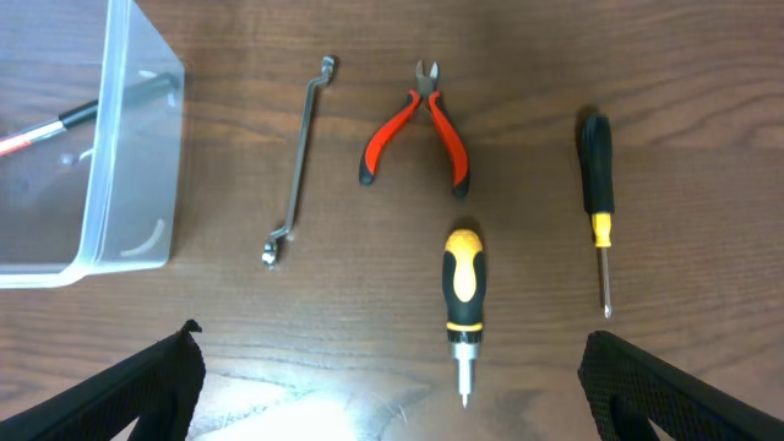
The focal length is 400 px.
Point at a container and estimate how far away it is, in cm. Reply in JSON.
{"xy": [93, 243], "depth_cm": 19.4}
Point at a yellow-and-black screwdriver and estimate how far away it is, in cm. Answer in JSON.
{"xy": [463, 252], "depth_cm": 26.5}
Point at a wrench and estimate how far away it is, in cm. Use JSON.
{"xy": [327, 63], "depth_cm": 30.9}
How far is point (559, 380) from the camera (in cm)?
28.0
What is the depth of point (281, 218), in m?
0.296
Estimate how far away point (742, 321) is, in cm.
28.7
